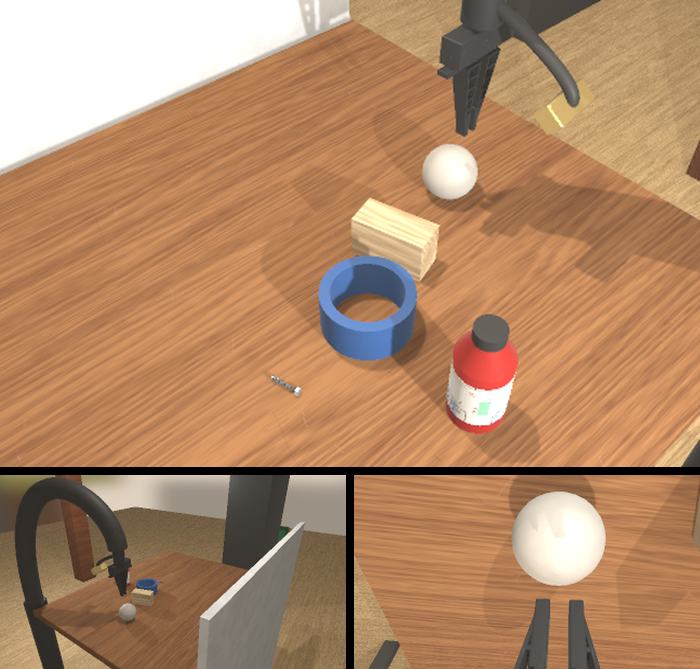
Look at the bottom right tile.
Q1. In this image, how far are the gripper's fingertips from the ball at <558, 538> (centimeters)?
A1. roughly 4.5 cm

